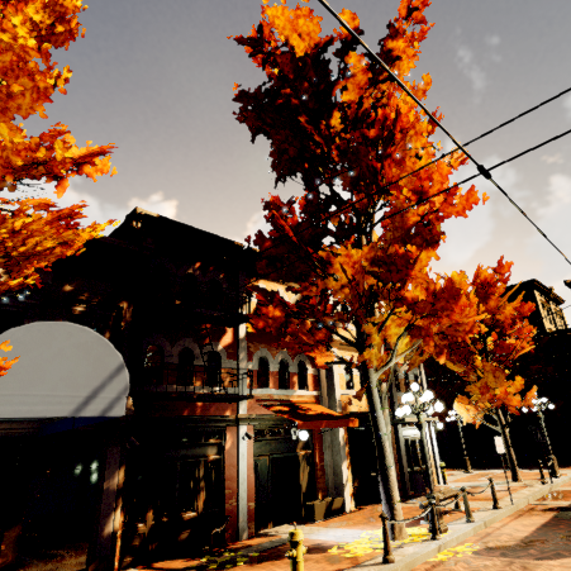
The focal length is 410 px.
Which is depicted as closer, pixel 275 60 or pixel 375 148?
pixel 375 148

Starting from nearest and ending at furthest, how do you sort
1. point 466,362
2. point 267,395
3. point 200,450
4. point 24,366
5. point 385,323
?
point 24,366, point 385,323, point 200,450, point 267,395, point 466,362

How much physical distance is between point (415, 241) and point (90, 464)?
885cm

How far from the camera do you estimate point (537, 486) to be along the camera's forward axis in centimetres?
1534

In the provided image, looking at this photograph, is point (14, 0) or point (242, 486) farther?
point (242, 486)

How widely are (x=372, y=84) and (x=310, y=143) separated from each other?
12.3 feet

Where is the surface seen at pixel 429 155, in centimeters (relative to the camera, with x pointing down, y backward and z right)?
(-441, -1300, 490)

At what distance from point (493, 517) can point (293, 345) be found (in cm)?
749

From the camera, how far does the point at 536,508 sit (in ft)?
40.3

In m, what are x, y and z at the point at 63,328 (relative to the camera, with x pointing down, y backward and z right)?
(0.58, -6.09, -3.04)

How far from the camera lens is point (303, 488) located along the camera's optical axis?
48.0 feet

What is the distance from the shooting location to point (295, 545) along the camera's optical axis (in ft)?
24.0

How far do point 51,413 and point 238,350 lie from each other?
28.2 feet

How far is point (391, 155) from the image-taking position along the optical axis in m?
9.86

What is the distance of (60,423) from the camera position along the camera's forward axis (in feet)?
26.8

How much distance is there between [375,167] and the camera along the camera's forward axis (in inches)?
375

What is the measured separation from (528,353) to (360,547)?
27658 mm

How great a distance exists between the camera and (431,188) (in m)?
10.1

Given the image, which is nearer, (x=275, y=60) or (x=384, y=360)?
(x=384, y=360)

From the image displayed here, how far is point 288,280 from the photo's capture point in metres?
12.0

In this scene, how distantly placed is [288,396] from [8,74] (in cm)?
1239

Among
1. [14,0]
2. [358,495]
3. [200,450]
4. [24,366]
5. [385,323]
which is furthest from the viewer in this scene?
[358,495]

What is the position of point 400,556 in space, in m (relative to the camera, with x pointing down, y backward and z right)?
(5.71, -8.58, 2.49)
